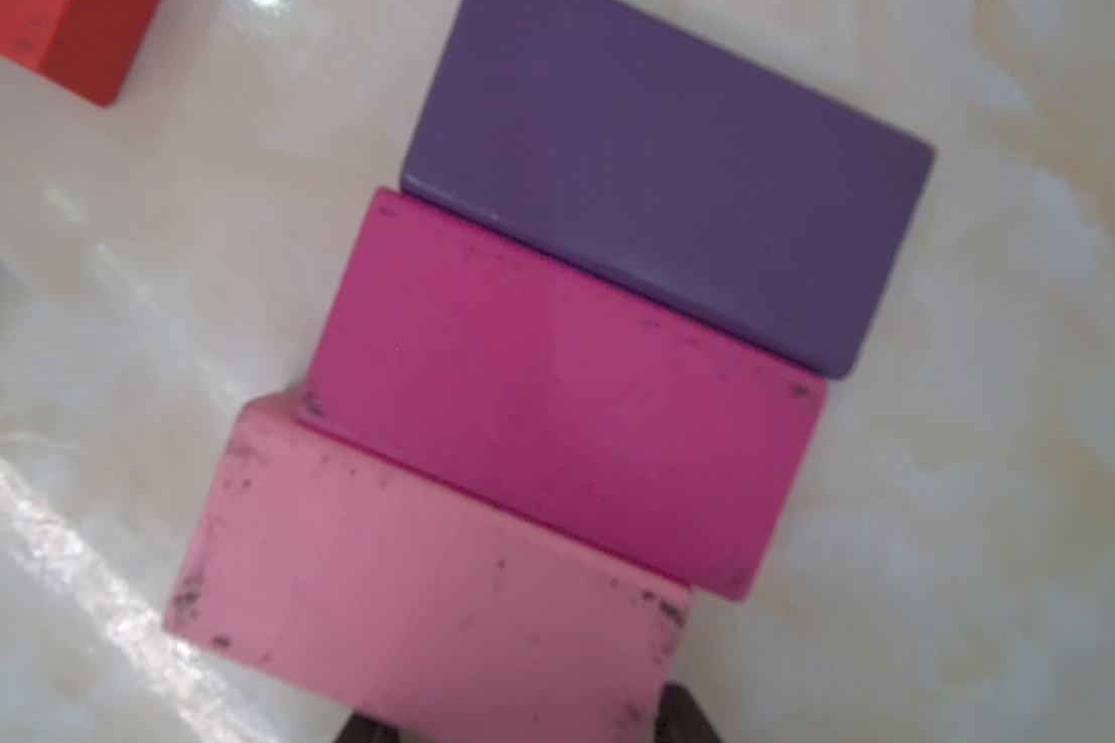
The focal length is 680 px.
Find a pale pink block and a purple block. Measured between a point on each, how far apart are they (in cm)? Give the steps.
Pale pink block: pixel (370, 586), depth ~ 8.1 cm
Purple block: pixel (611, 141), depth ~ 8.0 cm
Offset in the image plane ~ 5.7 cm
Depth offset = 8.1 - 8.0 = 0.1 cm
Distance = sqrt(offset in the image plane**2 + depth offset**2) = sqrt(5.7**2 + 0.1**2) = 5.7 cm
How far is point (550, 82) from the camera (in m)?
0.079
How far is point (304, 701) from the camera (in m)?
0.098
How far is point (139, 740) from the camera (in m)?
0.097
